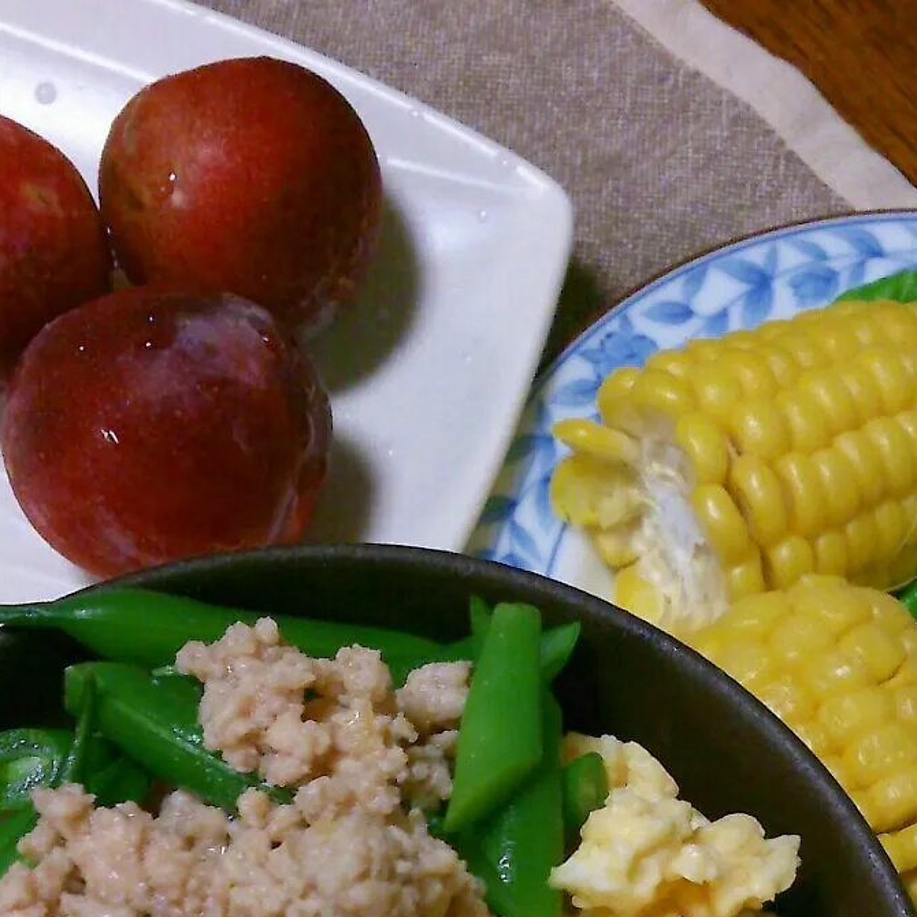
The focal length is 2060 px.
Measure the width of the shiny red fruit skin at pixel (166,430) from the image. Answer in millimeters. 50 mm
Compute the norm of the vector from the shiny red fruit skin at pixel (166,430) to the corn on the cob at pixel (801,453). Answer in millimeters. 98 mm
